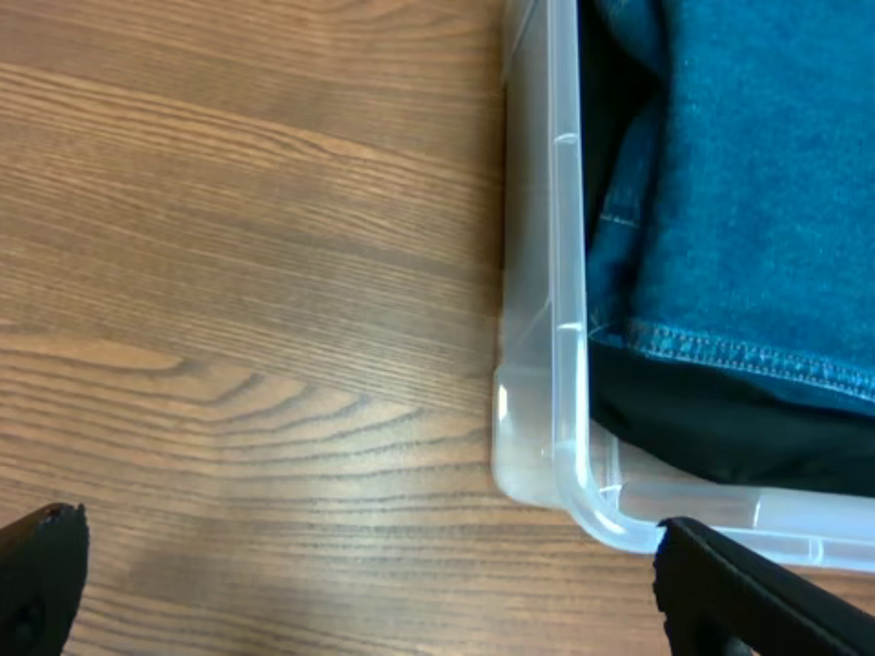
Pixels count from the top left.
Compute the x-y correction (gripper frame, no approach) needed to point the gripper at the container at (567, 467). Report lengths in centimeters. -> right: 7.3 / down: 6.7
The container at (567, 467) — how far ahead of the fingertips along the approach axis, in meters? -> 0.100
